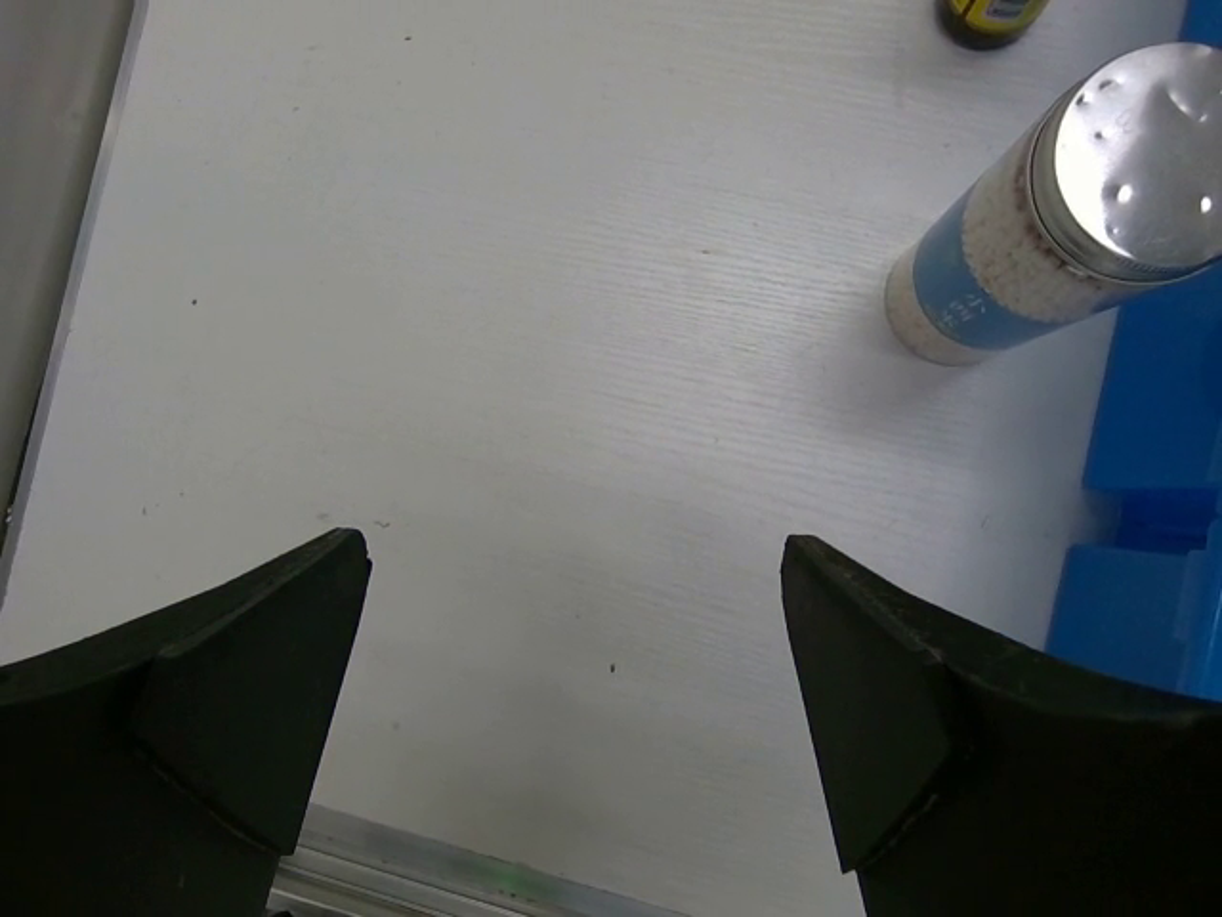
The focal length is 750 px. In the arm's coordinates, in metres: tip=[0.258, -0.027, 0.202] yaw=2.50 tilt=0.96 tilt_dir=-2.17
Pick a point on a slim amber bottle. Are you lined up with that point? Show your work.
Slim amber bottle: at (978, 33)
Spot straight below the gripper: (615, 532)
Error right in the image ≈ 0.160 m
Error up in the image ≈ 0.217 m
Image right, in the arm's axes = (cos(yaw), sin(yaw)) = (cos(2.50), sin(2.50)) = (-0.801, 0.598)
Image up, in the arm's axes = (-sin(yaw), cos(yaw)) = (-0.598, -0.801)
Move = error right * image right + error up * image up = 0.160 * (-0.801, 0.598) + 0.217 * (-0.598, -0.801) = (-0.258, -0.078) m
Goal = tip + move = (0.258, -0.027) + (-0.258, -0.078) = (0.000, -0.105) m
Distance to move = sqrt((-0.258)^2 + (-0.078)^2) = 0.270 m
Lined up (within 0.02 m)? 0.270 >= 0.02, so no
